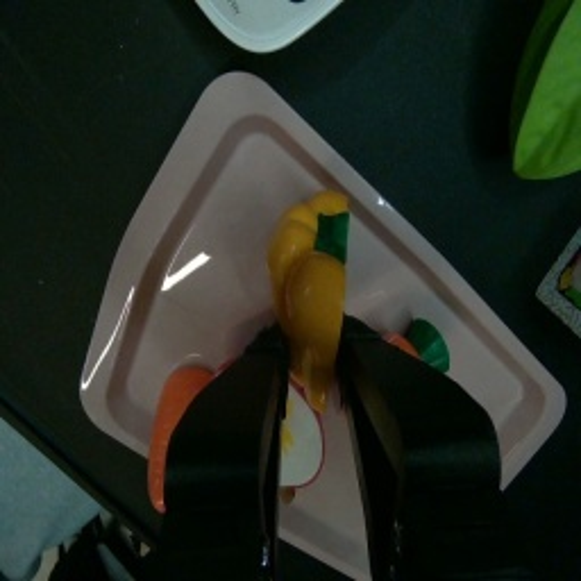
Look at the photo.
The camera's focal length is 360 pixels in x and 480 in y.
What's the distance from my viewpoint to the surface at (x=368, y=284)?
15.0 centimetres
